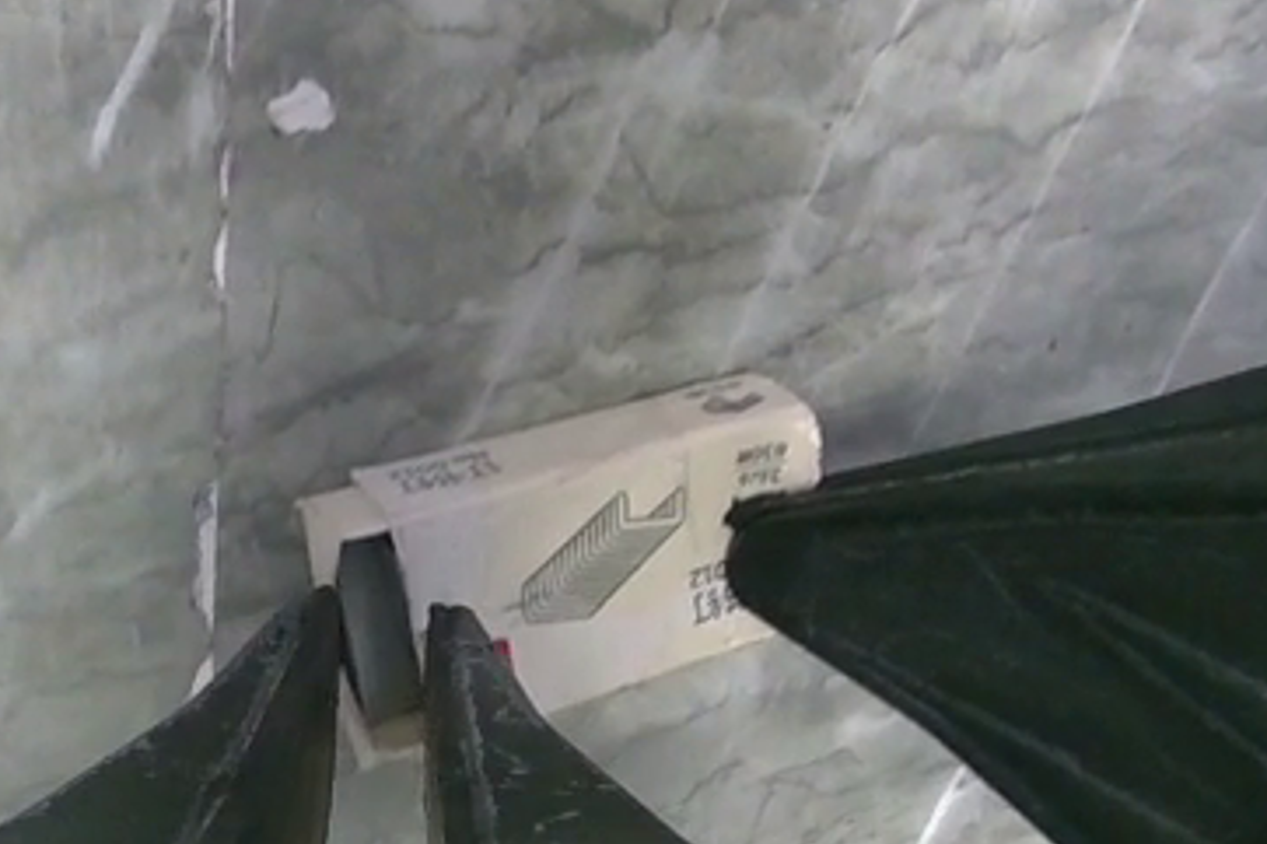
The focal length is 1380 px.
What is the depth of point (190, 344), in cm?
15.1
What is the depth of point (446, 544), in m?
0.154
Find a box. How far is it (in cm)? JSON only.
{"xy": [572, 530], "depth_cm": 15.9}
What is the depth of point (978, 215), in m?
0.184
